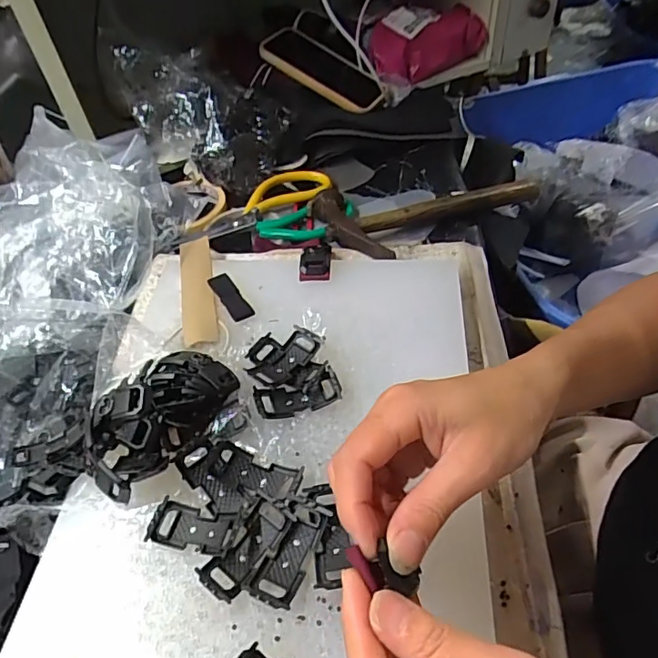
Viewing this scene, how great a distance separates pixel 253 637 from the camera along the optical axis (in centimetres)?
27.6

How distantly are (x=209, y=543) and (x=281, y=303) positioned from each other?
0.196m

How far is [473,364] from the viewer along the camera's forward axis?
40.6 centimetres

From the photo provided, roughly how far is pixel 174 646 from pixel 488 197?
0.480m

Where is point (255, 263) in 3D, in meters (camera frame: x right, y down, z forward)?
(-0.066, -0.059, 0.477)

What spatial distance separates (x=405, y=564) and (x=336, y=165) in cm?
51.0

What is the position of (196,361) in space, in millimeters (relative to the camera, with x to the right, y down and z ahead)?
(-91, 23, 363)

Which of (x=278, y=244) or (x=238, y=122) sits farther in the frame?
(x=238, y=122)

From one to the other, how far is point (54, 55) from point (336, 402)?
47.3cm

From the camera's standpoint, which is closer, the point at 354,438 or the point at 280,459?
the point at 354,438

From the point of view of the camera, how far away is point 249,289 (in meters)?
0.446

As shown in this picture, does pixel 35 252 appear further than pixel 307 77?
No

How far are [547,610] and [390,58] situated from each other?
0.660 meters

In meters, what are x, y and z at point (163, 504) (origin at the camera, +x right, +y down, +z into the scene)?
(-0.100, 0.106, 0.320)

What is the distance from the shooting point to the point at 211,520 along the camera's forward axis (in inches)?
12.44

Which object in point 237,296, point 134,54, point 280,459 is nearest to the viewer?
point 280,459

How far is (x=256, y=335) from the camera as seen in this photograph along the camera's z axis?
16.07 inches

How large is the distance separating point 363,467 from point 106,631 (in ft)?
0.590

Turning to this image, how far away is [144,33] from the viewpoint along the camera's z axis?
69.1 centimetres

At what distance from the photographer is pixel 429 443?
243mm

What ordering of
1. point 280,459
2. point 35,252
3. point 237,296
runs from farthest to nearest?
point 35,252 > point 237,296 > point 280,459

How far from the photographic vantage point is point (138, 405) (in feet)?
1.114

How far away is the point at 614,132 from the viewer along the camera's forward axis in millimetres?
916
